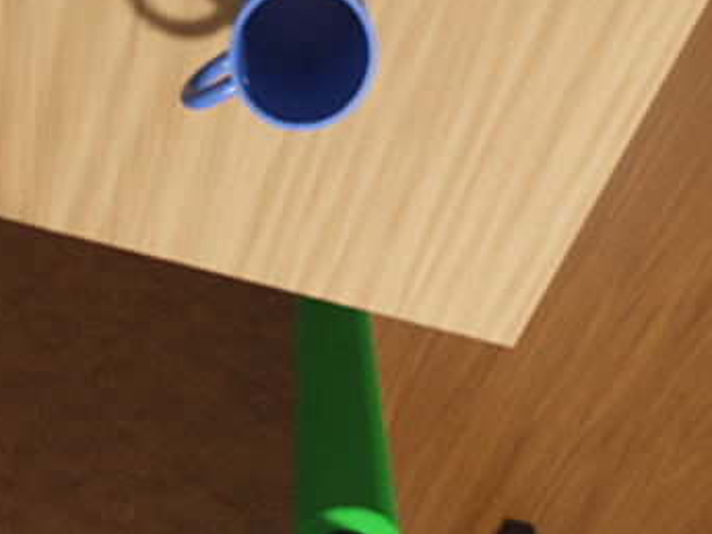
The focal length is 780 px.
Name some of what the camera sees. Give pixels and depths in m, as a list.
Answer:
- mug (294, 44): 0.461 m

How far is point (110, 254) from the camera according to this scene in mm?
1166

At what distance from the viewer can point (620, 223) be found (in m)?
1.393

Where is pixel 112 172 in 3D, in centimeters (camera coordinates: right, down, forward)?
(-15.6, -6.1, 49.2)

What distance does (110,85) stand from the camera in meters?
0.466

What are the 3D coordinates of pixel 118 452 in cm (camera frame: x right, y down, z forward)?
(-26.1, 20.4, 81.8)

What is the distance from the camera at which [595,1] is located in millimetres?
468

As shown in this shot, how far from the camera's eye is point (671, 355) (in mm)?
1533

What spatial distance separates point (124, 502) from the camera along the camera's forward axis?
2.499 feet

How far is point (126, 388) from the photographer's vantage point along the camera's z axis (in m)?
0.914

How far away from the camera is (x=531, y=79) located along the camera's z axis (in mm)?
485
